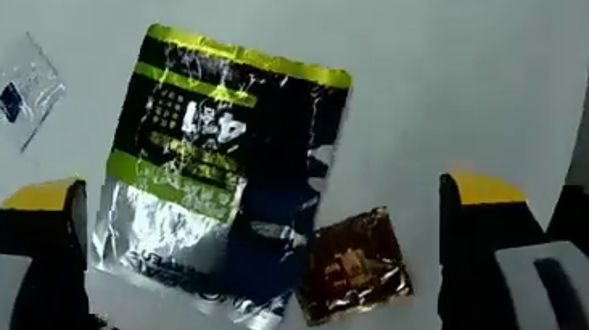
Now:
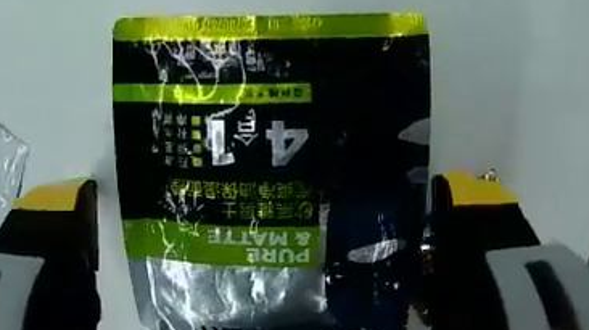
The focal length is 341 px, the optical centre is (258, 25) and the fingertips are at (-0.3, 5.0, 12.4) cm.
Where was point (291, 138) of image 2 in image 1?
[234, 127]
